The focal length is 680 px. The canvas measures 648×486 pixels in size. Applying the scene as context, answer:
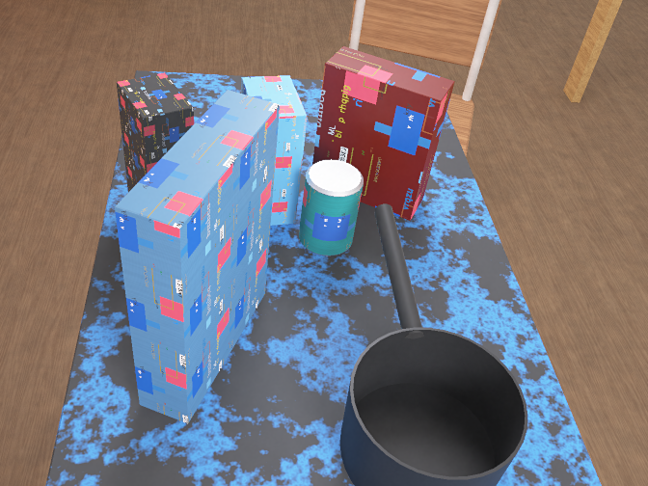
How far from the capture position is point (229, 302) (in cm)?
70.6

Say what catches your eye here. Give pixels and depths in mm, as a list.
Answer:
- can [330,206]: 846 mm
- box [382,125]: 906 mm
- pot [427,399]: 752 mm

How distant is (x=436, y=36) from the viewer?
2046 millimetres

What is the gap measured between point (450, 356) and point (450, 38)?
5.003 feet

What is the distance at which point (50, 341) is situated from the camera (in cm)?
185.1

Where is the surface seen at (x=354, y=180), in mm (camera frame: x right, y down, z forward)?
(38, -78, 855)

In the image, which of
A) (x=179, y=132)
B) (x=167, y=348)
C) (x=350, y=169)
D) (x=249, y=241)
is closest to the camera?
(x=167, y=348)

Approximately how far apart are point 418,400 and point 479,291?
206 millimetres

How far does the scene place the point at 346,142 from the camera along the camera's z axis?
947 mm

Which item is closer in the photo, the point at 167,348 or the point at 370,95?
the point at 167,348

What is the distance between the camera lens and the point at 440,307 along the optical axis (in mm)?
863

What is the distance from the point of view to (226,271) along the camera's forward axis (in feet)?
2.176

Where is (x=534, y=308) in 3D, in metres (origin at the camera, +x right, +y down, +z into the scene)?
(0.666, 0.206, 2.155)

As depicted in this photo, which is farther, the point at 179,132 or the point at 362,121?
the point at 362,121

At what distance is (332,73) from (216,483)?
1.722 feet

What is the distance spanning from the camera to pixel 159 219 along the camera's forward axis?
1.711 ft

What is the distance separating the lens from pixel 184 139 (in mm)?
602

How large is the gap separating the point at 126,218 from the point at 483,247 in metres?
0.571
